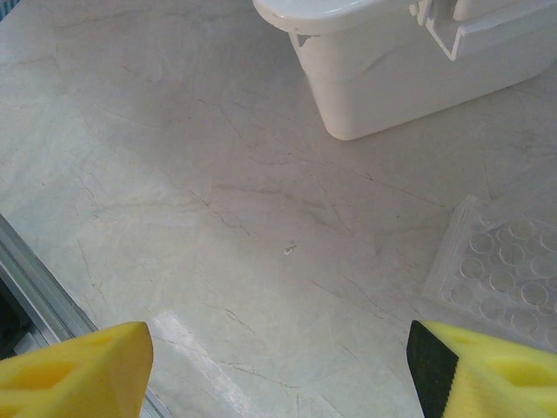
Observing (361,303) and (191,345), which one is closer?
(361,303)

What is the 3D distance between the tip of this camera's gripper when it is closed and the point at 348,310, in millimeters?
187

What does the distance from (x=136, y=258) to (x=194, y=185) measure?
87 mm

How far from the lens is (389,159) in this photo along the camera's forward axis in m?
0.290

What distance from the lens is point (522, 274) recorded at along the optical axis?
21.9 cm

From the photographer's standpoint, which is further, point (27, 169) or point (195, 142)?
point (27, 169)

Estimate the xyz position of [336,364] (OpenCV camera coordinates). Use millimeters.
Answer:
(47, 117, 257)

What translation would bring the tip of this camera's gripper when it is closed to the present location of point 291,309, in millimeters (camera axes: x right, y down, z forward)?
(12, 45, 183)

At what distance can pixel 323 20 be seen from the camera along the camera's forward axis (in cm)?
13.6

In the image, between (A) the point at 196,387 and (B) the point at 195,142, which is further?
(B) the point at 195,142

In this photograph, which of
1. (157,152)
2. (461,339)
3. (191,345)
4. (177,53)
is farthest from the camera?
(177,53)

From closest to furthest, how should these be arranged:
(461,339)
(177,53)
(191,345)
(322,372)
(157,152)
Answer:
(461,339) → (322,372) → (191,345) → (157,152) → (177,53)

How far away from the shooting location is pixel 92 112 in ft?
1.249

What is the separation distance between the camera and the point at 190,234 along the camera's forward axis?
31.3 cm

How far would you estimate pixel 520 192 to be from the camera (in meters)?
0.260

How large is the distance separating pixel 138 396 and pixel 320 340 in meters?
0.199

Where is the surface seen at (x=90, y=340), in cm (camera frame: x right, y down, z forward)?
(-4.2, 3.0, 7.8)

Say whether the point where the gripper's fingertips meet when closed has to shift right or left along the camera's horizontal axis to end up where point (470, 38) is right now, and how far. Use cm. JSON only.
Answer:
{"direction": "right", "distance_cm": 7.6}

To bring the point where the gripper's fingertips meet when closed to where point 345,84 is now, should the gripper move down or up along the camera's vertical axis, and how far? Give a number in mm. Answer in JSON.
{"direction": "up", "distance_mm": 111}

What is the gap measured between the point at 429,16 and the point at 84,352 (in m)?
0.174

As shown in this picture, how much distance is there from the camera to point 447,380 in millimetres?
73

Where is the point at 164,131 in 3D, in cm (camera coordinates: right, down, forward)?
(-11.3, -8.0, 35.1)

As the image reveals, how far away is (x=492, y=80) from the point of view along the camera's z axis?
0.255 m

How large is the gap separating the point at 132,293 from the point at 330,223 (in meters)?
0.189

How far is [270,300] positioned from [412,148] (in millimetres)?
175

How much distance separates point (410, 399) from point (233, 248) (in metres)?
0.177

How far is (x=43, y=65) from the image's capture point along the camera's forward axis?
42.0 cm
